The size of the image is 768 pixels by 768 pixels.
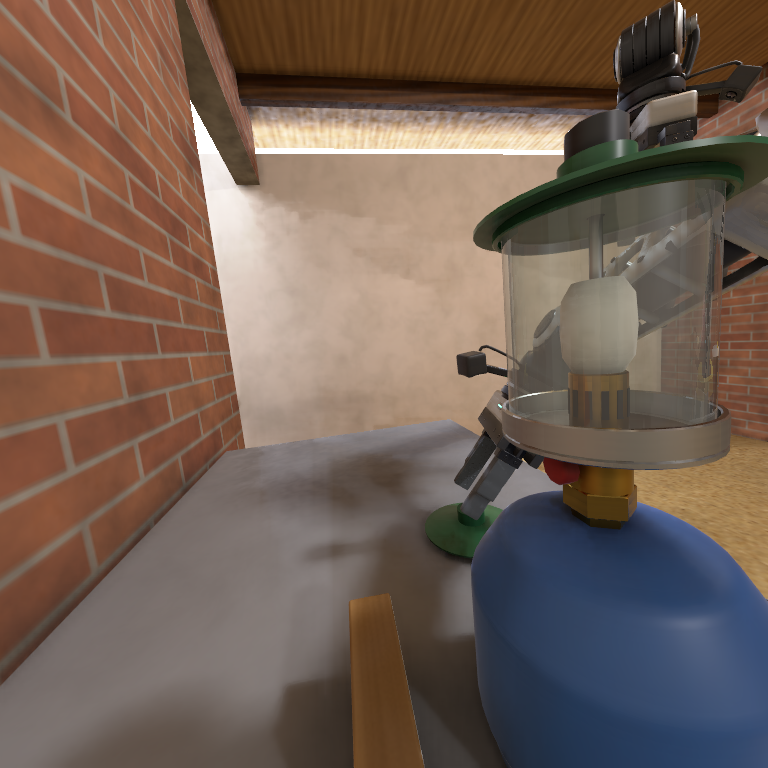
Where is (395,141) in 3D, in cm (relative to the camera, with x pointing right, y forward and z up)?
(9.0, 248.4, 189.2)

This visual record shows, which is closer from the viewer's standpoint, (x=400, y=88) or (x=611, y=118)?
(x=611, y=118)

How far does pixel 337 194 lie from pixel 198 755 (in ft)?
8.551

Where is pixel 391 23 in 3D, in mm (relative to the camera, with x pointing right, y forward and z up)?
(37, 1561, 1767)

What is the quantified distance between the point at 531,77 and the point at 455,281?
1269mm

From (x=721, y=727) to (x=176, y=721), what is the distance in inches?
11.72

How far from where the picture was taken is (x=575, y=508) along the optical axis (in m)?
0.169

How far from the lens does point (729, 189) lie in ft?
0.417

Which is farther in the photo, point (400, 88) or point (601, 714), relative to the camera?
point (400, 88)

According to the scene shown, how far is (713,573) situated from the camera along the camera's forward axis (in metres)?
0.138

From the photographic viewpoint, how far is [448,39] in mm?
1674

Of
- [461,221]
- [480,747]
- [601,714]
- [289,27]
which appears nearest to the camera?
[601,714]

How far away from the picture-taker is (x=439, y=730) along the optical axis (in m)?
0.196

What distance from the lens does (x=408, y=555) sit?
0.358 meters

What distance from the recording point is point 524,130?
2.505m

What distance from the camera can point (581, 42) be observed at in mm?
1770

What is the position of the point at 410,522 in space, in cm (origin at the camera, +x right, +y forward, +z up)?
(3.5, 42.2, -18.4)

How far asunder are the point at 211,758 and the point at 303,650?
76mm

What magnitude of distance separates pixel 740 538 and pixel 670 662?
193.3cm

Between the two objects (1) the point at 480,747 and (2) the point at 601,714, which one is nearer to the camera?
(2) the point at 601,714

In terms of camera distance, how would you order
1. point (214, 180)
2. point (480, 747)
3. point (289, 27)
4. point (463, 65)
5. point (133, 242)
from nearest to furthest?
point (480, 747)
point (133, 242)
point (289, 27)
point (463, 65)
point (214, 180)

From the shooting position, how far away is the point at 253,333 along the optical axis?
2.262 m

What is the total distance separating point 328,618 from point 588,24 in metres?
2.747
